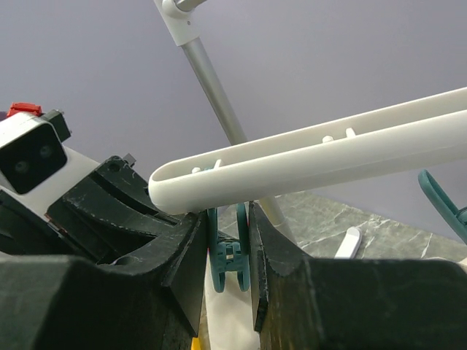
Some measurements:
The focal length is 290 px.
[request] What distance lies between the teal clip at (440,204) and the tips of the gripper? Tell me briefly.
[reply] Something like 0.111 metres.
